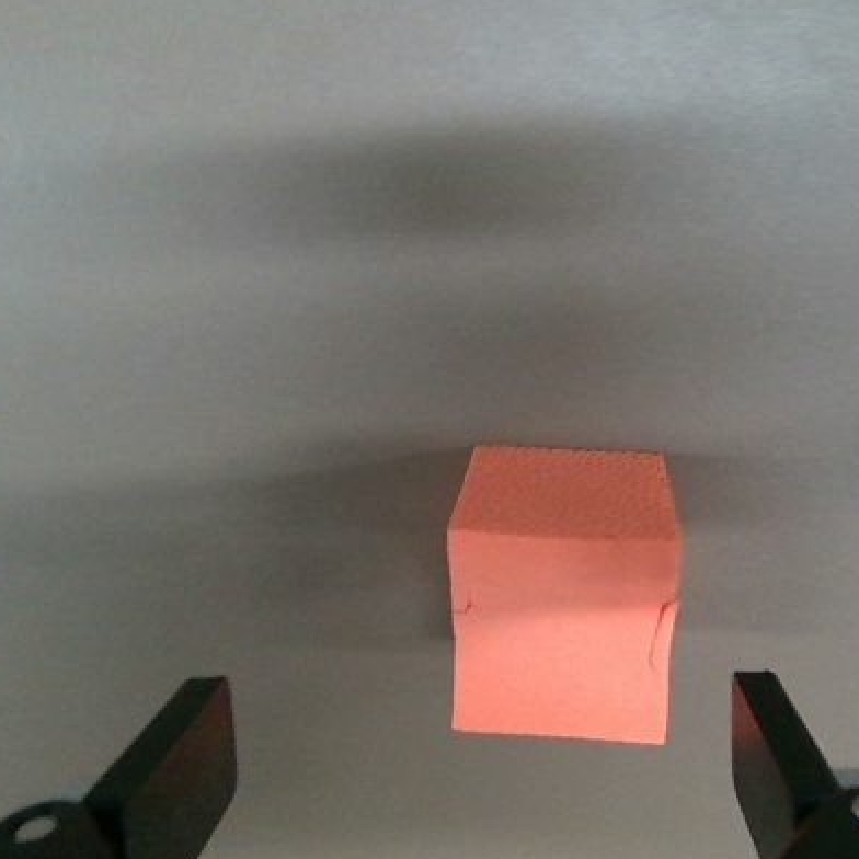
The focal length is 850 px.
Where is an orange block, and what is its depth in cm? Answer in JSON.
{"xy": [562, 535], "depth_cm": 22.6}
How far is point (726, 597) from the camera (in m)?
0.281
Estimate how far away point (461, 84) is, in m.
0.240
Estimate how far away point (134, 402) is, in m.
0.275
